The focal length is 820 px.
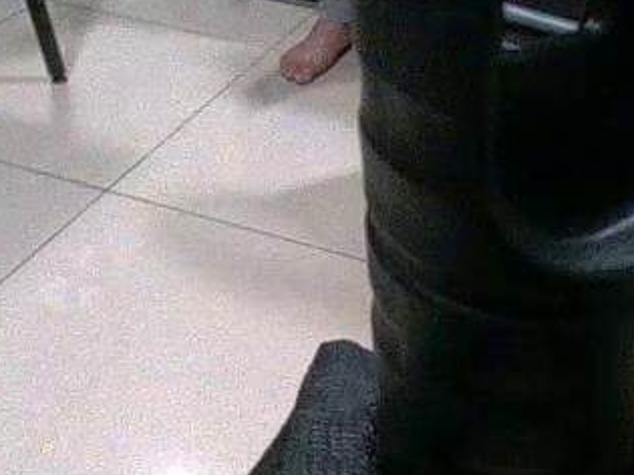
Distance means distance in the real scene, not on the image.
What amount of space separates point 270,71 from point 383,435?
1.512 meters

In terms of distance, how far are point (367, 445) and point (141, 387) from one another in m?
0.927

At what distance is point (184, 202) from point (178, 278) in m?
0.173

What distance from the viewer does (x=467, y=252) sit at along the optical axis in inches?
2.20

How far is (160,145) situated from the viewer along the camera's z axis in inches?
53.74

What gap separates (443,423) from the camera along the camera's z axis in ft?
0.211

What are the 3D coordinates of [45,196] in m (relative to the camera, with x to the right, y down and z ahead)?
(-0.394, -0.057, 1.267)

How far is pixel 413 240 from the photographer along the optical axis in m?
0.058

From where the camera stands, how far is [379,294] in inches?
2.52

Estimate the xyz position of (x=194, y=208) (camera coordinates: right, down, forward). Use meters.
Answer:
(-0.176, -0.041, 1.231)

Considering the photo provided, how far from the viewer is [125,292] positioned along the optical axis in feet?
3.584

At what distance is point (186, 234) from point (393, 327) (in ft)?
3.728

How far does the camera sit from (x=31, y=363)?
1.003 m

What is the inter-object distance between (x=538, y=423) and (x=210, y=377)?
93.0 centimetres

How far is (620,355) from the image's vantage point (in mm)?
58

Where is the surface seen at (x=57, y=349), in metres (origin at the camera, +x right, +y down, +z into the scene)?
(-0.310, 0.137, 1.021)

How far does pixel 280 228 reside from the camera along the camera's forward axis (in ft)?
3.881
